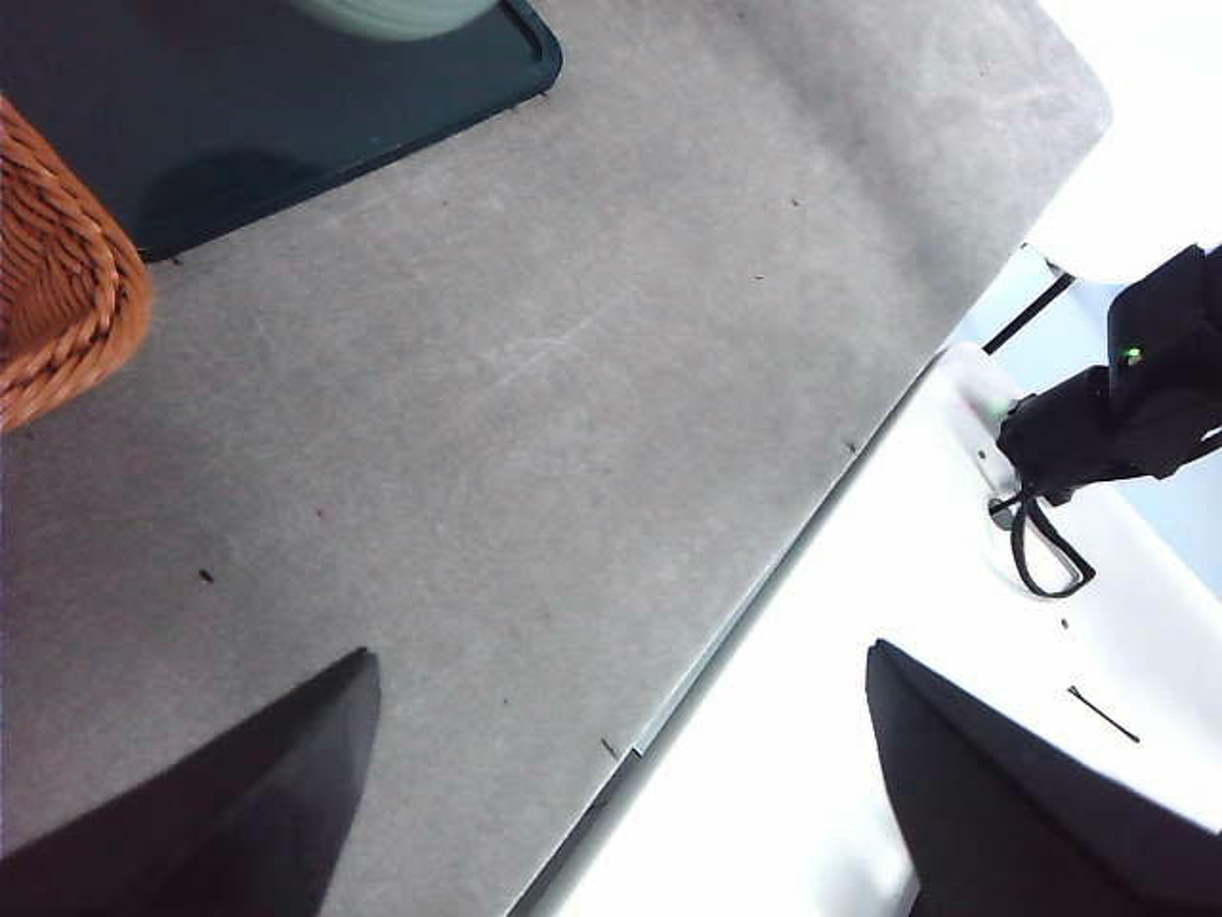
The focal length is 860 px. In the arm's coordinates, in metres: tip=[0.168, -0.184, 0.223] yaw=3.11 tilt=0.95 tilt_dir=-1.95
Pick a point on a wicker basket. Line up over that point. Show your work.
Wicker basket: pixel (73, 281)
Going straight down, the gripper lands at: (362, 833)
Gap right in the image ~ -0.116 m
Gap up in the image ~ 0.139 m
Image right, in the arm's axes = (cos(yaw), sin(yaw)) = (cos(3.11), sin(3.11)) = (-1.000, 0.032)
Image up, in the arm's axes = (-sin(yaw), cos(yaw)) = (-0.032, -1.000)
Move = gap right * image right + gap up * image up = -0.116 * (-1.000, 0.032) + 0.139 * (-0.032, -1.000) = (0.112, -0.143) m
New position = tip + move = (0.168, -0.184) + (0.112, -0.143) = (0.280, -0.327) m
Length of the move = sqrt(0.112**2 + (-0.143)**2) = 0.182 m
Lined up before moving (within 0.02 m)? 0.182 >= 0.02, so no
